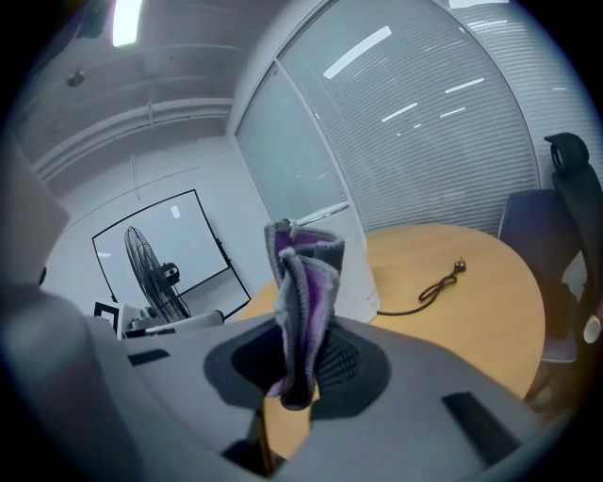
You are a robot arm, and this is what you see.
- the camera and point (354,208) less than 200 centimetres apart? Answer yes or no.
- Yes.
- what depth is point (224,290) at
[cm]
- 151 centimetres.
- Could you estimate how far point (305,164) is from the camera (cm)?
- 106 centimetres.
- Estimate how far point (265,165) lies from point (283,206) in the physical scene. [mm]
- 499 millimetres.
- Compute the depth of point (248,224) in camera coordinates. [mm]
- 1744 millimetres.
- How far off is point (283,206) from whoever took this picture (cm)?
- 150 centimetres.
